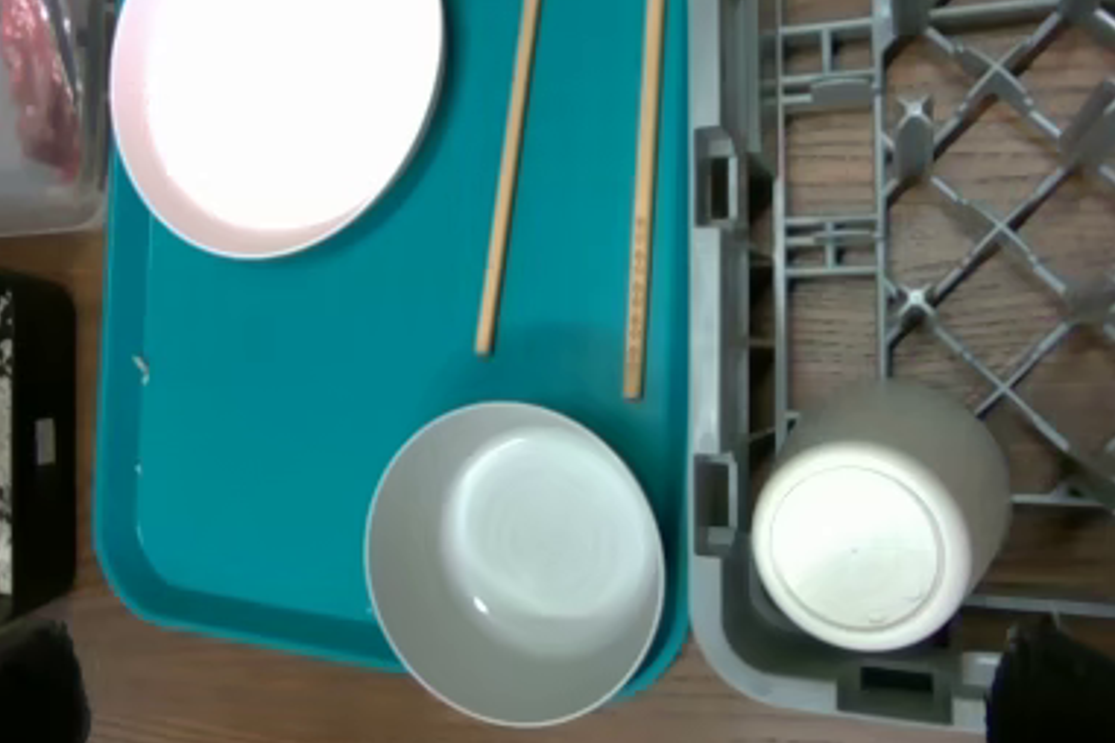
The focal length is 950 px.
The true width of the bowl at (513,530) is 5 inches.
Weighing the small cup at (882,501) against the bowl at (513,530) for camera distance, the nearer is the small cup.
The small white plate at (279,45) appears at a camera distance of 18 inches.
